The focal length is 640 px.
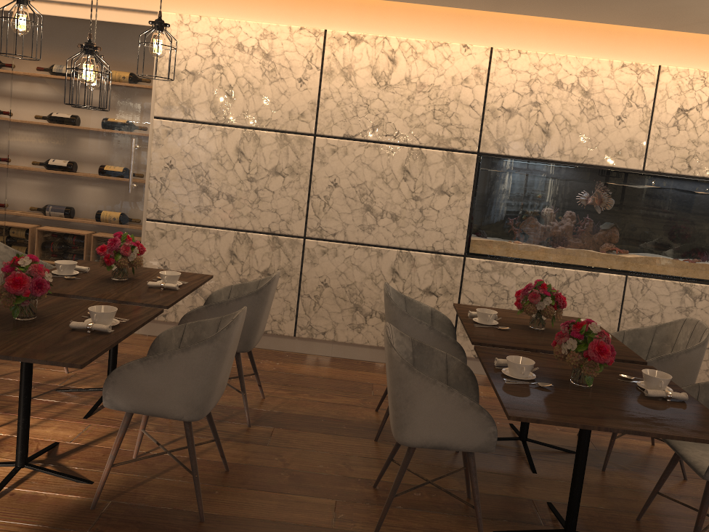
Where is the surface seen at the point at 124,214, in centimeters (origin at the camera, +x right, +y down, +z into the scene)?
(-181, -41, 505)

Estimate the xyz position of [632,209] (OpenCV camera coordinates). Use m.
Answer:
(2.11, -0.43, 4.85)

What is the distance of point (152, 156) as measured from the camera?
4.92 meters

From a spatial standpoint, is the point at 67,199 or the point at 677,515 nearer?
the point at 677,515

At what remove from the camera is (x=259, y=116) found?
15.9ft

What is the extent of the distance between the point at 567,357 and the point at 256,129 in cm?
304

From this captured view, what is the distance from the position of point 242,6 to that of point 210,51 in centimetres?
42

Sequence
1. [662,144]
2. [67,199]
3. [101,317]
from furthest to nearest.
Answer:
[67,199], [662,144], [101,317]

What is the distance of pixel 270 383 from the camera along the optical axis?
4.44 m

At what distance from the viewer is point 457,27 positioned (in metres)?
4.70

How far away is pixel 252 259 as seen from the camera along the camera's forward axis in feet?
16.5

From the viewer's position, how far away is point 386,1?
15.4 feet

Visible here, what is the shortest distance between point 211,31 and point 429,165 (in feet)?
6.33

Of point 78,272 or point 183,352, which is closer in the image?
point 183,352

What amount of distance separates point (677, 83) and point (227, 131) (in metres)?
3.38

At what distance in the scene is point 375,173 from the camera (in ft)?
16.0

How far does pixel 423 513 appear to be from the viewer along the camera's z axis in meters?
3.03

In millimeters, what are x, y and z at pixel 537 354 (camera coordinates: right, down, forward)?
(910, 438, 3223)

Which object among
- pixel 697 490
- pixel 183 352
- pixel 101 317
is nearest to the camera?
pixel 183 352

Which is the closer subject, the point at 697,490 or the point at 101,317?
the point at 101,317

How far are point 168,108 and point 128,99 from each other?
330mm

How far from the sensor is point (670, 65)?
4673mm

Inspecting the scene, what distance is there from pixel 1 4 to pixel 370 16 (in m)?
2.83
